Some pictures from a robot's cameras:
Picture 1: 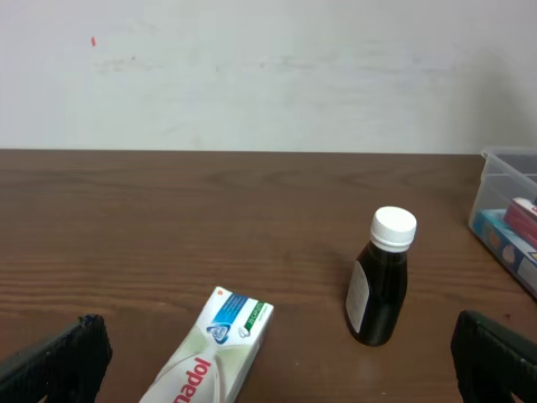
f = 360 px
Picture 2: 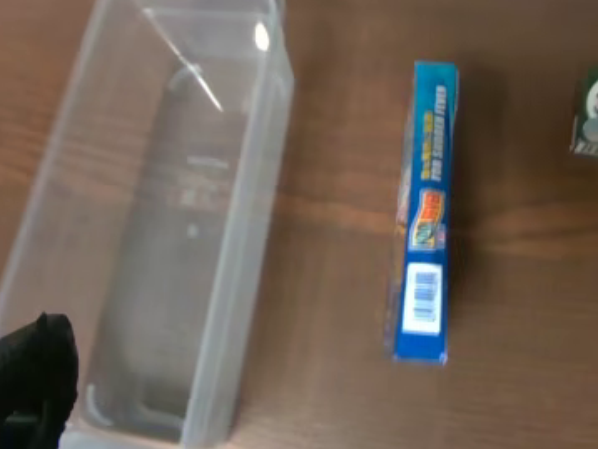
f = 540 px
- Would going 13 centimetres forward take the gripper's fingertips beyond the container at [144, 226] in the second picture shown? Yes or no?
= No
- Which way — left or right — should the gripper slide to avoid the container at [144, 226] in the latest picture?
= right
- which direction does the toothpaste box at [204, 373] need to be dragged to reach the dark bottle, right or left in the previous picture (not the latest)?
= right
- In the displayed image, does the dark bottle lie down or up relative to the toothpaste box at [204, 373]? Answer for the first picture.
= up
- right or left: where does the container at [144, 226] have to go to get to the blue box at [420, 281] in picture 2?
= right
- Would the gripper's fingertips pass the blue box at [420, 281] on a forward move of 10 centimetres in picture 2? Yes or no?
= No
